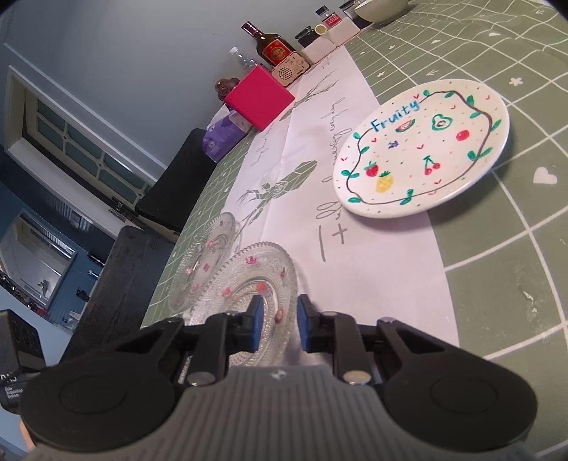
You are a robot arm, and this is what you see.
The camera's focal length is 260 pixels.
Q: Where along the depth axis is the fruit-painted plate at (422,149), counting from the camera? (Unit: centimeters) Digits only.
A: 15.7
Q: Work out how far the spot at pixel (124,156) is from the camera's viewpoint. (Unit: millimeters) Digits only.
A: 1144
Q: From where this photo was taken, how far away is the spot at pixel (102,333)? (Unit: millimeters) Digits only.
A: 420
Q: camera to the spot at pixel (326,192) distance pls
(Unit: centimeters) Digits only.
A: 22.8
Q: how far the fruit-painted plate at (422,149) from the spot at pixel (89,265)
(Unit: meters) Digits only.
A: 2.529
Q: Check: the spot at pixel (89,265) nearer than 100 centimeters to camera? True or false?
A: false
